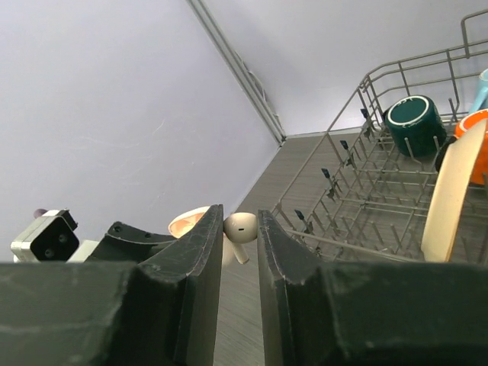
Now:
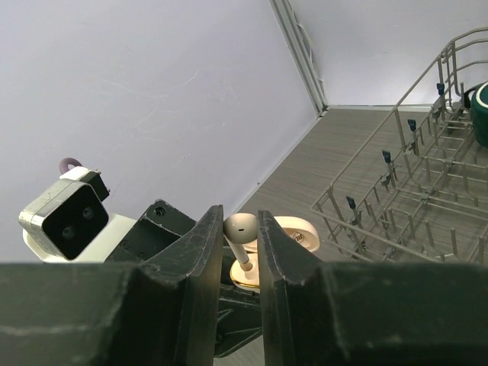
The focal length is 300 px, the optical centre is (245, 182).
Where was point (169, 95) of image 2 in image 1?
[140, 143]
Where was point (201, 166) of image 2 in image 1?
[176, 203]
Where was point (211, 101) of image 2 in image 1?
[179, 144]
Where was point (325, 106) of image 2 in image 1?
[283, 137]
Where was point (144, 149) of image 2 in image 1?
[122, 193]
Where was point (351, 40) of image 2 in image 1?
[294, 80]
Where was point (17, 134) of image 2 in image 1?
[5, 192]
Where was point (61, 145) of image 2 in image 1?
[46, 197]
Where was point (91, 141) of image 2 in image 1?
[73, 191]
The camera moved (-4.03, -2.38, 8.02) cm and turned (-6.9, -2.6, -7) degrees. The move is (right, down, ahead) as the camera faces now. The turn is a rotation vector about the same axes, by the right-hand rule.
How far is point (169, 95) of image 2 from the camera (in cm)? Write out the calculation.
Match in image 1: (140, 143)
Lens distortion: small
With the camera's turn undone = (140, 143) rotated by (6.9, 2.6, 7) degrees = (160, 94)
Parallax in x = 160 - 169 = -9 px, too small to triangulate
Estimated depth ~ 63.9 cm
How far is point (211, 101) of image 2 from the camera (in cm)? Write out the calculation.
Match in image 1: (179, 144)
Lens distortion: small
With the camera's turn undone = (179, 144) rotated by (6.9, 2.6, 7) degrees = (199, 100)
Parallax in x = 199 - 211 = -12 px
Pixels from centre = 199 - 245 = -46 px
Depth = (focal length * move right - pixels from centre * move ahead) / parallax = (300 * (-4.03) - (-46) * 8.02) / (-12) = (-1209 - (-368.92)) / (-12) = -840.08 / (-12) = 70.0 cm
